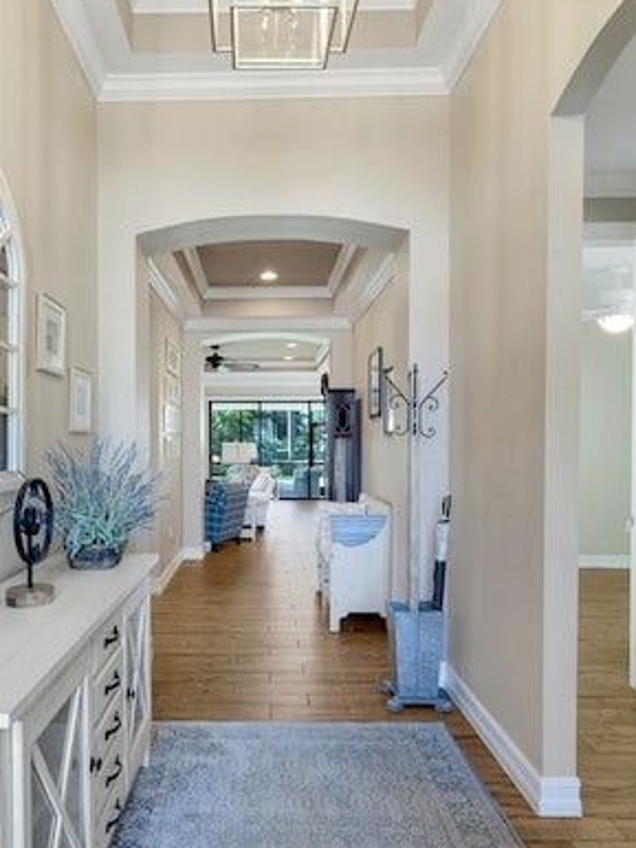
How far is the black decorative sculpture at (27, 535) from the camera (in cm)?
190.7
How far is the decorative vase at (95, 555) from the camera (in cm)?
233.4
